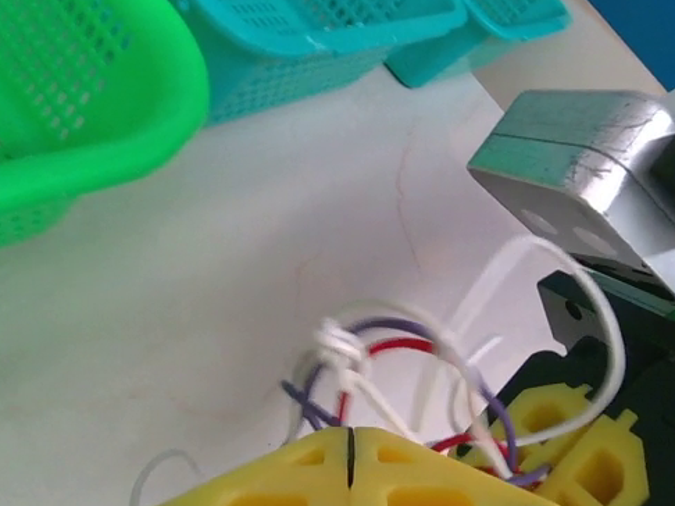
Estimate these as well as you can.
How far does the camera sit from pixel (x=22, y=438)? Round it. 20 cm
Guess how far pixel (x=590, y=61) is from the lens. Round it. 62 cm
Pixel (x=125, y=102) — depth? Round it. 23 cm
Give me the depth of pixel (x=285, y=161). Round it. 37 cm
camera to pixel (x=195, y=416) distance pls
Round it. 24 cm
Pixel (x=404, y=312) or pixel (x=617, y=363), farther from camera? Pixel (x=404, y=312)
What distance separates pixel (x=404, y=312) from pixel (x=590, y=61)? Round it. 45 cm
